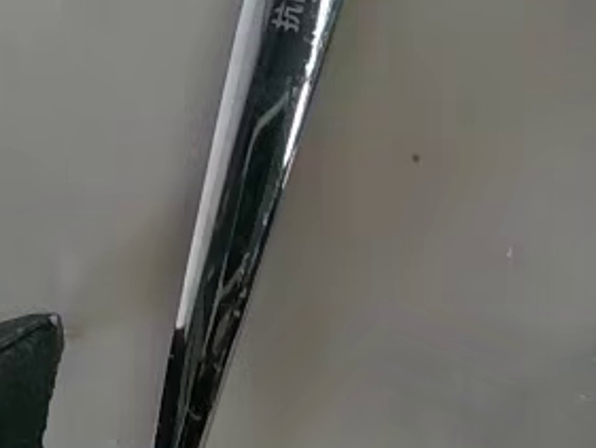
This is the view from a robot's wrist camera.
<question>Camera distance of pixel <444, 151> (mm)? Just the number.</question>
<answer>96</answer>
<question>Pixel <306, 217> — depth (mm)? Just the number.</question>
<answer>97</answer>
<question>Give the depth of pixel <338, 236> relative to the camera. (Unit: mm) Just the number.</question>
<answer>98</answer>
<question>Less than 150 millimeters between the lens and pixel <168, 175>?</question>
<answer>Yes.</answer>
